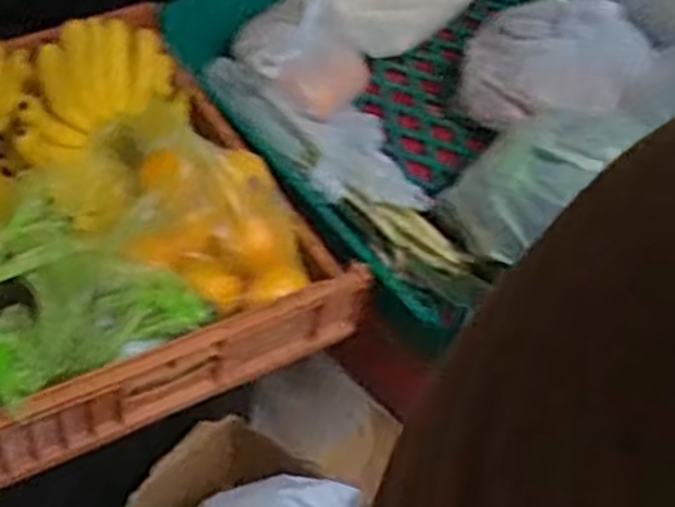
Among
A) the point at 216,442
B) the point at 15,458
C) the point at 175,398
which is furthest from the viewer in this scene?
the point at 216,442

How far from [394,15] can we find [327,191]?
17.21 inches

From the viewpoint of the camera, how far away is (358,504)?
125.1 cm

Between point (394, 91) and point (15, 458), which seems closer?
point (15, 458)

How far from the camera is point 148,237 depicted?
94.2 cm

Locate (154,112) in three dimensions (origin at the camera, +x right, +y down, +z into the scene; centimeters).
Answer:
(-21.1, -16.3, 100.4)

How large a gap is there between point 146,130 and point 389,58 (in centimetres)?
60.2

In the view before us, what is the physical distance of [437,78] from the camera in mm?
1505

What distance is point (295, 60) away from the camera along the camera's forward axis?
50.92 inches

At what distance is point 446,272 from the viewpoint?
3.861 ft

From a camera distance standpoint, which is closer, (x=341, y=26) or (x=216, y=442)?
(x=216, y=442)

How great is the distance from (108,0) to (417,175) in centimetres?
91.4

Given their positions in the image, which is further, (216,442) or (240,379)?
(216,442)

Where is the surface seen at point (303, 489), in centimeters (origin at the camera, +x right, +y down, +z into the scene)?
(-5.1, 32.7, 126.3)

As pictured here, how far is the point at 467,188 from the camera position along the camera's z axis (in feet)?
3.92

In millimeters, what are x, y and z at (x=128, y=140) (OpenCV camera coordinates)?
(-245, -133, 1020)

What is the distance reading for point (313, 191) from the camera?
1202 millimetres

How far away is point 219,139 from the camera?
3.843 ft

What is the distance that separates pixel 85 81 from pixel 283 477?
0.61 meters

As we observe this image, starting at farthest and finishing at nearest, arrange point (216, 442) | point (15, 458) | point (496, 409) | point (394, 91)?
point (394, 91), point (216, 442), point (15, 458), point (496, 409)

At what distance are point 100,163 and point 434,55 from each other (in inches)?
28.64

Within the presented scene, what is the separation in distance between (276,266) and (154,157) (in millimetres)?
197

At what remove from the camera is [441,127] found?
1.38m
